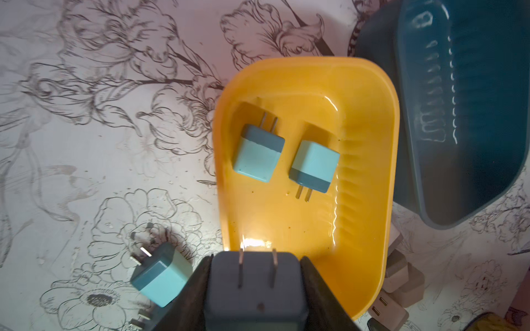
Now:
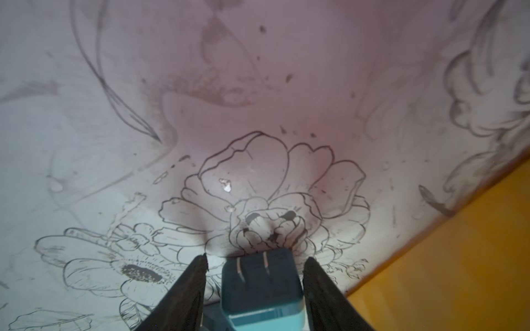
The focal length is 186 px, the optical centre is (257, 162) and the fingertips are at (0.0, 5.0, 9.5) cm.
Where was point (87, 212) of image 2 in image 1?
[58, 269]
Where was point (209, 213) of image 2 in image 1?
[111, 243]
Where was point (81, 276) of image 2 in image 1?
[68, 317]
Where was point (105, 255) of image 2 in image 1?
[75, 294]
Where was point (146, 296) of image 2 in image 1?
[111, 319]
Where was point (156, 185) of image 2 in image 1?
[81, 240]
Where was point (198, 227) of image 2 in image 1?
[111, 253]
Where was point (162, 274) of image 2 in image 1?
[110, 294]
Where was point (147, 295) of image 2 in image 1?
[111, 318]
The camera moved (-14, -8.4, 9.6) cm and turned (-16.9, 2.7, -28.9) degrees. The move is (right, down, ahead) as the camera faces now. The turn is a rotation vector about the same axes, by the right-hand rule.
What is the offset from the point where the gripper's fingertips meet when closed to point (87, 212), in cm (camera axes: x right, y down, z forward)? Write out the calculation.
Match in image 1: (58, 269)
Lens distortion: small, but non-square pixels can throw off triangulation
Depth ~ 8.2 cm
Right of the camera = (x - centre x) * depth / focal length = (87 - 257) * 8.2 / 186 = -7.5 cm
Down from the camera = (y - centre y) * depth / focal length = (212 - 162) * 8.2 / 186 = 2.2 cm
From the fingertips = (right, down, depth) - fingertips = (-7.5, 2.2, 8.2) - (0.0, 5.0, 9.5) = (-7.5, -2.8, -1.3) cm
Would closing now pinch that exact spot? no
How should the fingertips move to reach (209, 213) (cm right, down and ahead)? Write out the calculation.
Match in image 1: (111, 243)
Lens distortion: small
With the camera's turn undone = (111, 243) rotated by (16.9, -2.7, 28.9) degrees = (92, 106)
Parallax in x = 92 - 209 = -117 px
Pixels from centre = 92 - 257 = -165 px
Depth = (focal length * move right - pixels from centre * move ahead) / parallax = (186 * (-14) - (-165) * 9.6) / (-117) = (-2604 - (-1584)) / (-117) = -1020 / (-117) = 8.7 cm
Right of the camera = (x - centre x) * depth / focal length = (209 - 257) * 8.7 / 186 = -2.2 cm
Down from the camera = (y - centre y) * depth / focal length = (213 - 162) * 8.7 / 186 = 2.4 cm
From the fingertips = (right, down, depth) - fingertips = (-2.2, 2.4, 8.7) - (0.0, 5.0, 9.5) = (-2.2, -2.6, -0.8) cm
Would closing now pinch that exact spot? no
